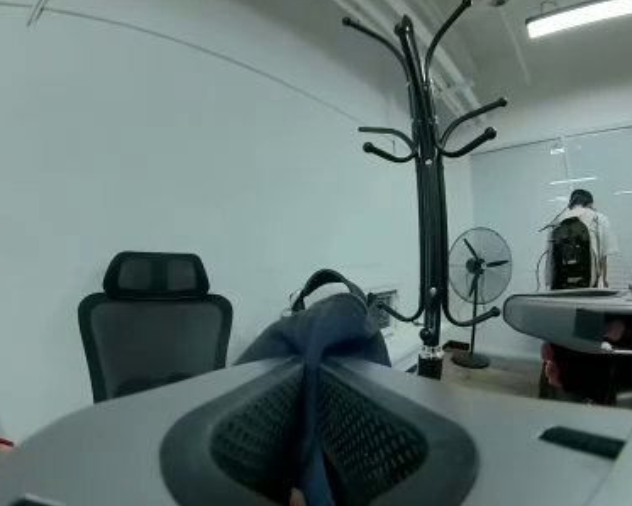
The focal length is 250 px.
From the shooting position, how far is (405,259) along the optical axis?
2280 mm

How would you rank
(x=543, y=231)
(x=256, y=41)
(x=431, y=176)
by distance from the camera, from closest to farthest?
(x=431, y=176)
(x=256, y=41)
(x=543, y=231)

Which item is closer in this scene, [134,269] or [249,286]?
[134,269]

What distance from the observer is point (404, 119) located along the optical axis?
94.24 inches

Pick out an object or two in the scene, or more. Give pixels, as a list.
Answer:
- blue fabric (319,332)
- backpack (575,249)

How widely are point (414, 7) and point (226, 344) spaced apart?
10.468 feet

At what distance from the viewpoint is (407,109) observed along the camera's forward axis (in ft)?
8.120

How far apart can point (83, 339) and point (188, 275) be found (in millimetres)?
440

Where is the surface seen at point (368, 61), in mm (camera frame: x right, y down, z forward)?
(507, -1783, 2015)

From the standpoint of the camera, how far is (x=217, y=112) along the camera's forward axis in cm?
110.6

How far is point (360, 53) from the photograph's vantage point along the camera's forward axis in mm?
1936

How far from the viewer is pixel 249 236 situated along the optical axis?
49.24 inches

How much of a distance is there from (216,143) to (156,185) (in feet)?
1.166

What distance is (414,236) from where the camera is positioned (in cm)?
240.5

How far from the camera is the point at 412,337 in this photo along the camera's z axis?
122.3cm

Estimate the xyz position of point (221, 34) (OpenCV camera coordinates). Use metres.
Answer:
(-0.518, -1.198, 1.077)

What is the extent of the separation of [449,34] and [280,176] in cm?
244.1

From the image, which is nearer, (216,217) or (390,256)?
(216,217)
